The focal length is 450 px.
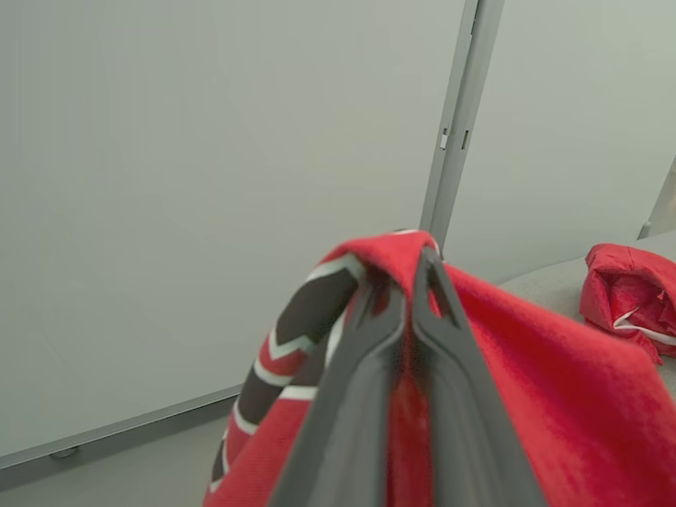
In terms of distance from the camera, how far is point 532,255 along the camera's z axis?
1.060m

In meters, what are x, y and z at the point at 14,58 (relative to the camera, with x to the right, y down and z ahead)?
(-0.291, -0.177, 0.424)

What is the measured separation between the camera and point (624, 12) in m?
0.824

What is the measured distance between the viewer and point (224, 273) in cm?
64.5

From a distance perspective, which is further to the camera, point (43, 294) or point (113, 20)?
point (43, 294)

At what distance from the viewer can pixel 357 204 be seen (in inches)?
27.94

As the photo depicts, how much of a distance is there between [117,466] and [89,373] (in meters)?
0.169

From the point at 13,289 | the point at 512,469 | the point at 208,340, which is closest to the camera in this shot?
the point at 512,469

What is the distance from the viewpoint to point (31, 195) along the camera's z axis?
1.589 ft

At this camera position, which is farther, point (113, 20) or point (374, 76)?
point (374, 76)

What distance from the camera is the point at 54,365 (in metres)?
0.580

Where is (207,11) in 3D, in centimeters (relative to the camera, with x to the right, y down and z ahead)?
(-13.8, -25.9, 48.3)

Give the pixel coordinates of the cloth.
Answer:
(585,397)

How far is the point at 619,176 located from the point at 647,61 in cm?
29.9

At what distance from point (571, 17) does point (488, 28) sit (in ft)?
0.712

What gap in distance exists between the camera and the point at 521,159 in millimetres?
875

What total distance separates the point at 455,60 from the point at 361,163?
8.84 inches

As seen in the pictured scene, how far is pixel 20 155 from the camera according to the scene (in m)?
0.463
